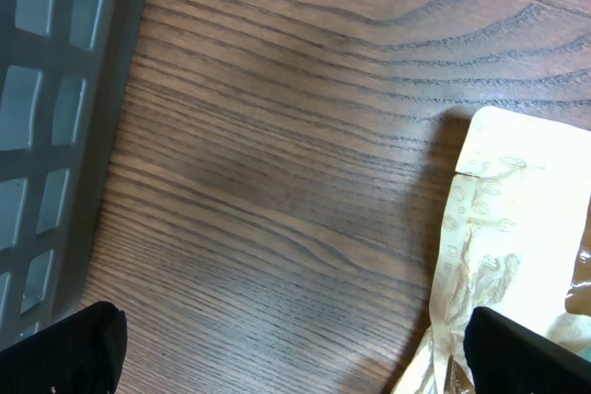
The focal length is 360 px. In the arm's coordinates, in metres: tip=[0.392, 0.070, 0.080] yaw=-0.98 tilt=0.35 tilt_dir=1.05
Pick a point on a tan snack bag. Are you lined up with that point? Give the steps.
Tan snack bag: pixel (537, 261)
Going straight down, the gripper lands at: (315, 241)
Offset right in the image ~ 0.081 m
Offset up in the image ~ 0.008 m, after correcting for the viewing angle (in raw pixels, the point is below the landing spot)
Image right, in the arm's axes = (cos(yaw), sin(yaw)) = (cos(-0.98), sin(-0.98)) = (0.557, -0.830)
Image up, in the arm's axes = (-sin(yaw), cos(yaw)) = (0.830, 0.557)
Move = offset right * image right + offset up * image up = 0.081 * (0.557, -0.830) + 0.008 * (0.830, 0.557) = (0.052, -0.063) m
Target = tip + move = (0.392, 0.070) + (0.052, -0.063) = (0.444, 0.007) m
Length of the move = sqrt(0.052**2 + (-0.063)**2) = 0.082 m
Lined up (within 0.02 m)? 0.082 >= 0.02, so no
